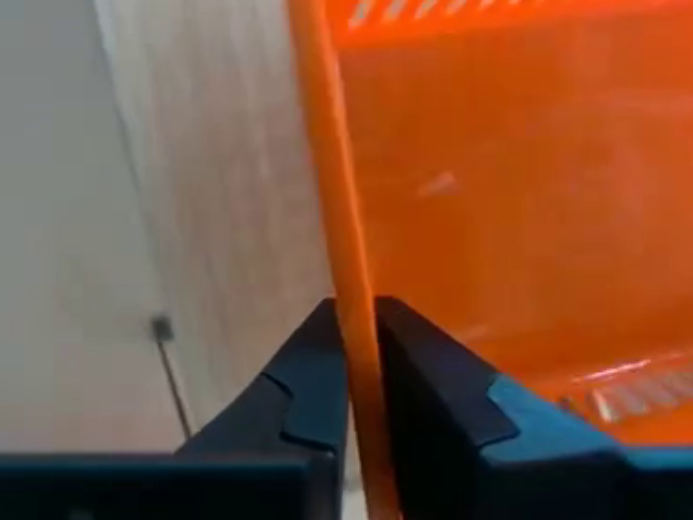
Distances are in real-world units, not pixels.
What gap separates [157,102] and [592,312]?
190 millimetres

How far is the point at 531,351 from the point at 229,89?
16.7cm

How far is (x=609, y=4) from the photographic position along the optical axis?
18.8 centimetres

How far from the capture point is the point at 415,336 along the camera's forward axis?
89 mm

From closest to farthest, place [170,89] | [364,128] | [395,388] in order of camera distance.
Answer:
[395,388] < [364,128] < [170,89]

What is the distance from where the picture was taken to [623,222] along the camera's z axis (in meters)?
0.203

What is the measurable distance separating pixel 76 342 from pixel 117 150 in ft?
0.273

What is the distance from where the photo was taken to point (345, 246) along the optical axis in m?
0.085

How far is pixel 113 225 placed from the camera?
252 mm

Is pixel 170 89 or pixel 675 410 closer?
pixel 675 410

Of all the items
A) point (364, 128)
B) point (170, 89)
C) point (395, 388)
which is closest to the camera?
point (395, 388)

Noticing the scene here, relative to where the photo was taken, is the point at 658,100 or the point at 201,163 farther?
the point at 201,163

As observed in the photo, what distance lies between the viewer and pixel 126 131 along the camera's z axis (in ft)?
0.815

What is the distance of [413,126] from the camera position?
0.182 m

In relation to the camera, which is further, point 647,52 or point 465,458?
point 647,52

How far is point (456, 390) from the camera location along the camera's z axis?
0.073 meters

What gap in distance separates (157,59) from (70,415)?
0.513 ft

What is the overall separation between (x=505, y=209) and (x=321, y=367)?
0.131 metres

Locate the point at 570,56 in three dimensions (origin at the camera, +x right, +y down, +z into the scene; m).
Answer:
(0.071, -0.065, 0.190)

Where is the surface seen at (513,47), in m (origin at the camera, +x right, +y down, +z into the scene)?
(0.051, -0.066, 0.185)

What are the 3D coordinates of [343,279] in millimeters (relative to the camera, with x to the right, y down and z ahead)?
(-1, 3, 86)

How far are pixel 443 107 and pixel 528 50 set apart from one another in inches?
1.30

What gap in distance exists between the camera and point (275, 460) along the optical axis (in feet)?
0.117
